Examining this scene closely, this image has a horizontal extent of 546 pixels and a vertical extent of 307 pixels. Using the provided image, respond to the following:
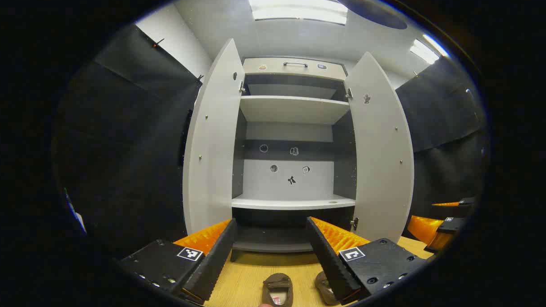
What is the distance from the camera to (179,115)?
3.099 ft

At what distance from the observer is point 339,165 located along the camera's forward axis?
2.173ft

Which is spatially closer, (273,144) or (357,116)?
(357,116)

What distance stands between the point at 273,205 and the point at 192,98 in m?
1.284

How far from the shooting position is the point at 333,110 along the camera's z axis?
0.606m

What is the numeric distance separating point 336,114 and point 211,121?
0.571 m

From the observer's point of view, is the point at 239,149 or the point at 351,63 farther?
the point at 351,63

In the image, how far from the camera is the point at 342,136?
2.113 feet

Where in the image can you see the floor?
[242,280]

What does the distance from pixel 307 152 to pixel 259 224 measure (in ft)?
1.693

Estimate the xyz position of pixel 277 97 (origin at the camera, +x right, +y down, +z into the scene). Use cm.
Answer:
(1.8, -26.8, 55.6)

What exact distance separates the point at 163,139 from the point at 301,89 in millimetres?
959

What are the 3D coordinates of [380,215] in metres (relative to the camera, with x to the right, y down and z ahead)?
(0.306, 0.199, 0.285)

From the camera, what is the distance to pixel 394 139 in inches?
10.79

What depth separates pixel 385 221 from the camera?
0.836ft

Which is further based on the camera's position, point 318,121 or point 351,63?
point 351,63

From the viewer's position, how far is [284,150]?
774 millimetres

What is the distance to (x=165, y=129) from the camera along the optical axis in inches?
31.40

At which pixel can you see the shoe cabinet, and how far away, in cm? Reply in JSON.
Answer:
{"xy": [293, 140], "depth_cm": 78.0}
